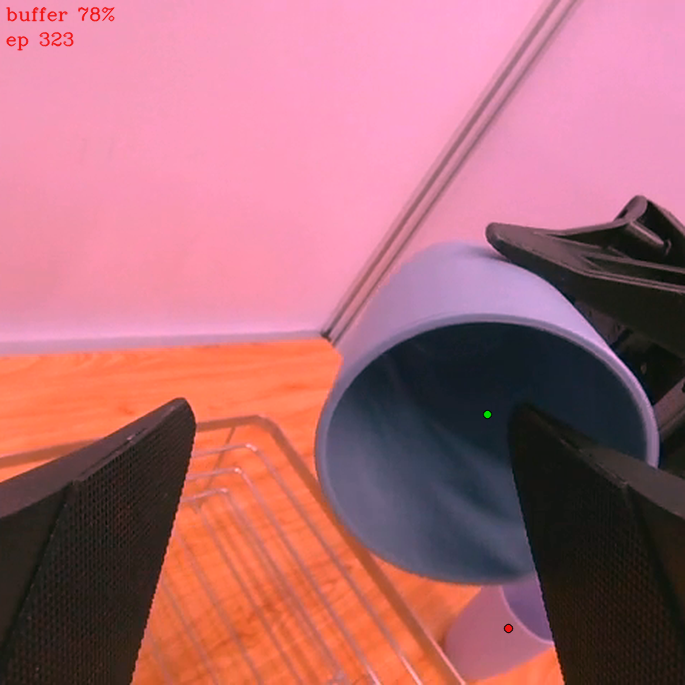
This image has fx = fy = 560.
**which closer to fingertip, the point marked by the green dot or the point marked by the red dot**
The point marked by the green dot.

